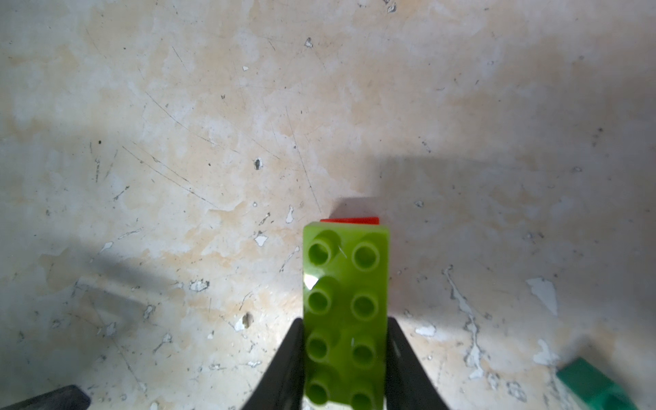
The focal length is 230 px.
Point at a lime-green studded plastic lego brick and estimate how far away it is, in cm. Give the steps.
Position in the image: (344, 249)
Edges: (303, 315), (386, 317)
Size in the image = sqrt((386 - 303)^2 + (317 - 315)^2) = 83 px
Actual size ≈ 2.9 cm
Distance from the camera = focal length * actual size / size in the image = 230 * 2.9 / 83 = 8.0 cm
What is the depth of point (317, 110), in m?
0.142
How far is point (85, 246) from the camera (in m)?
0.170
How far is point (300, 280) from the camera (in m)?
0.140
